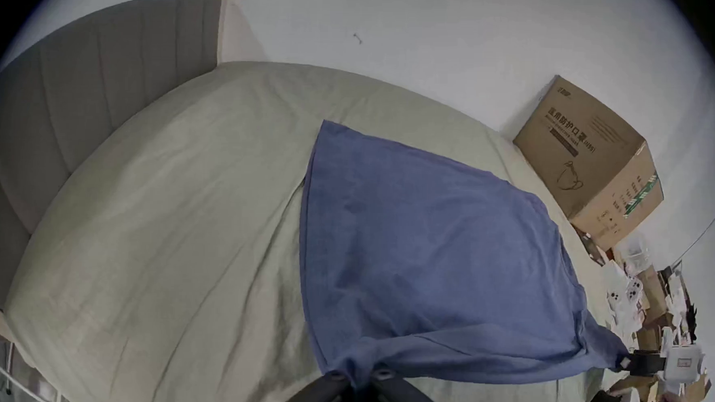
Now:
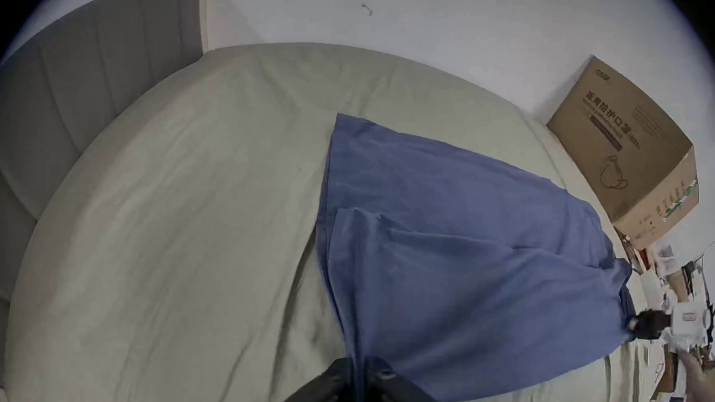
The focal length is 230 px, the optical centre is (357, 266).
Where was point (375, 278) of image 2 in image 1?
[336, 206]
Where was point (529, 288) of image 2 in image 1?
[454, 231]
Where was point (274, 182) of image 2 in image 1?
[279, 156]
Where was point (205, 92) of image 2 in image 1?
[226, 97]
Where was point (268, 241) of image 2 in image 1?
[274, 184]
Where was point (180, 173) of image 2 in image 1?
[214, 146]
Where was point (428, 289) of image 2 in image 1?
[371, 217]
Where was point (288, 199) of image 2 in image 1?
[288, 165]
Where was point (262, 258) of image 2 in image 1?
[269, 191]
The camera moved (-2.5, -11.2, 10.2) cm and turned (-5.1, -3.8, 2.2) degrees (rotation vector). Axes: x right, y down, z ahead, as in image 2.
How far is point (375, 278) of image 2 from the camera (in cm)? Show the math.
Match in image 1: (336, 206)
Lens distortion: small
Corrected for the turn = (336, 206) rotated by (5.1, 3.8, -2.2) degrees = (348, 184)
Parallax in y = 184 - 278 = -94 px
Pixels from centre = 184 - 266 = -82 px
Depth = (focal length · move down - pixels from centre · move ahead) / parallax = (230 · (-11.2) - (-82) · 10.2) / (-94) = (-2576 - (-836.4)) / (-94) = -1739.6 / (-94) = 18.5 cm
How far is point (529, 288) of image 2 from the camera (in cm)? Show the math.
Match in image 1: (454, 231)
Lens distortion: too large to triangulate
Depth by eye ≈ 20.9 cm
